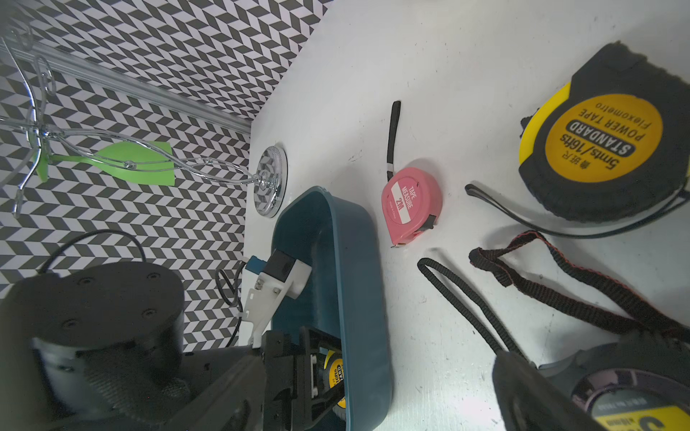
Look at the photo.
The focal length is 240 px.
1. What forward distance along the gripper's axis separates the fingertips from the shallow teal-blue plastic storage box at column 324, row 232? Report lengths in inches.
The shallow teal-blue plastic storage box at column 324, row 232: 9.4 inches.
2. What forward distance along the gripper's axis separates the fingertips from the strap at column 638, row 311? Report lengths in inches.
The strap at column 638, row 311: 1.1 inches.
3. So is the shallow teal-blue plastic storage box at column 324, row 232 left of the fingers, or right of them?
Looks like left.
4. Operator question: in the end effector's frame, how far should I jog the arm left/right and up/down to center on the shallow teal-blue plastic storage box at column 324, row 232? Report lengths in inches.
The in-plane displacement from the gripper axis to the shallow teal-blue plastic storage box at column 324, row 232 amounts to 2.1 inches to the left and 3.0 inches down.
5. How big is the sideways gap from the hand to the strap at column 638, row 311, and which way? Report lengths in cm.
13.7 centimetres to the right, roughly.
